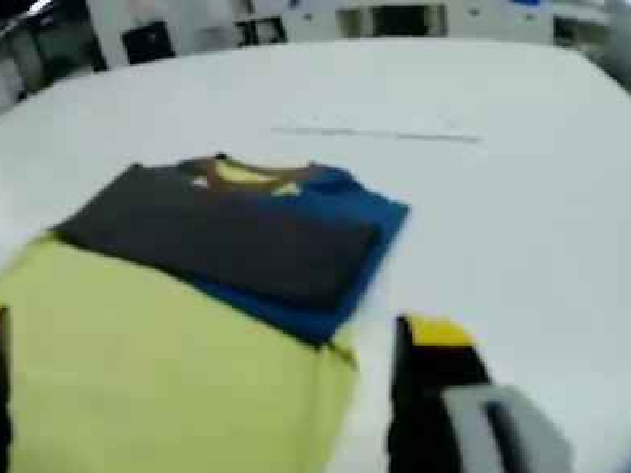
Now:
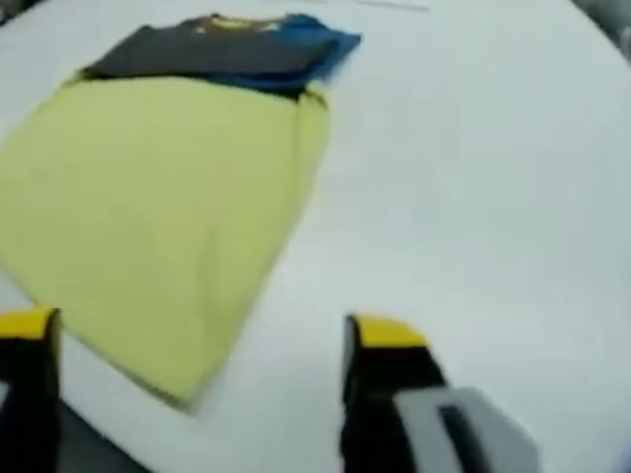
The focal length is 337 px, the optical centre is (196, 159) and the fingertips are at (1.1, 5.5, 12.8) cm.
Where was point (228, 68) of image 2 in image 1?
[232, 275]
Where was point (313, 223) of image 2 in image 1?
out of view
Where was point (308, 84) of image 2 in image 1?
[334, 330]
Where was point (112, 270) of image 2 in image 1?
out of view
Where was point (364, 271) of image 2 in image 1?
out of view
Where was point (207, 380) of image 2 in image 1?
out of view
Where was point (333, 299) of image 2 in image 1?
out of view
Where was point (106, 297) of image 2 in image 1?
out of view
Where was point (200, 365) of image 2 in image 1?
out of view
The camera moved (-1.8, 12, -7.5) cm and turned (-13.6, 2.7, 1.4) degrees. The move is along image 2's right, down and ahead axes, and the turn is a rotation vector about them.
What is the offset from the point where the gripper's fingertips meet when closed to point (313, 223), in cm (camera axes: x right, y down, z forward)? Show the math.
Match in image 1: out of view, so can't triangulate
Depth ≈ 18.5 cm
Right of the camera ≈ 6.8 cm
Down from the camera ≈ 3.7 cm
From the fingertips = (right, down, depth) − fingertips = (6.8, 3.7, 18.5) − (1.1, 5.5, 12.8) = (5.7, -1.8, 5.7) cm
If I closed now, would that point be between the fingertips? no
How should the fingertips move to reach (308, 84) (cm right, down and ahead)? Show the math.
Match in image 1: (334, 330)
Lens distortion: too large to triangulate
Depth ≈ 26.9 cm
Right of the camera ≈ 9.5 cm
Down from the camera ≈ -6.4 cm
From the fingertips = (right, down, depth) − fingertips = (9.5, -6.4, 26.9) − (1.1, 5.5, 12.8) = (8.4, -11.9, 14.1) cm
If I closed now, would that point be between the fingertips? no
